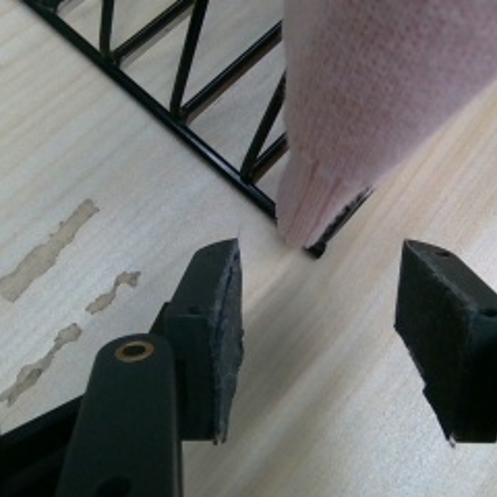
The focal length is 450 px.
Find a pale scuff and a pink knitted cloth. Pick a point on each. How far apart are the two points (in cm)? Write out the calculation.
Pale scuff: pixel (38, 261), depth ~ 13.9 cm
Pink knitted cloth: pixel (392, 59), depth ~ 6.9 cm
Gap in the image plane ~ 9.8 cm
Depth gap = 13.9 - 6.9 = 7.0 cm
Distance = sqrt(gap in the image plane**2 + depth gap**2) = sqrt(9.8**2 + 7.0**2) = 12.0 cm
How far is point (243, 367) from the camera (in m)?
0.137
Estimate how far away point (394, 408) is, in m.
0.137
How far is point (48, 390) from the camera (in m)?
0.130
